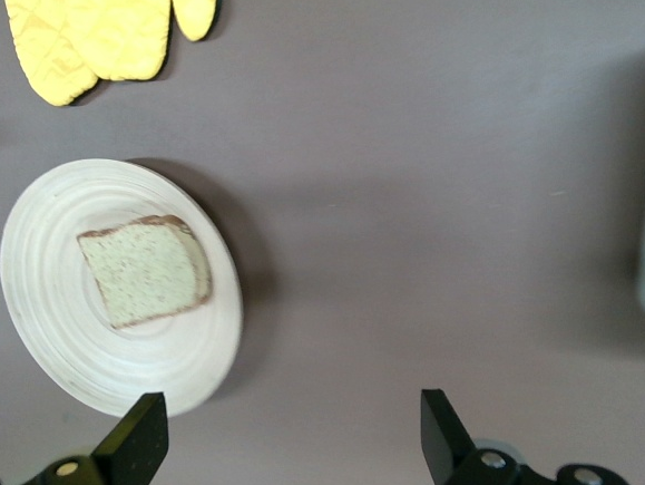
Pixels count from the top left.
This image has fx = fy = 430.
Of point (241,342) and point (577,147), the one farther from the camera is point (241,342).
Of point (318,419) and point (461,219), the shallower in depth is point (461,219).
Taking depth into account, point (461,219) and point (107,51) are 14.9 inches apart.
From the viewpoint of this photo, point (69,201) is 18.5 inches away.
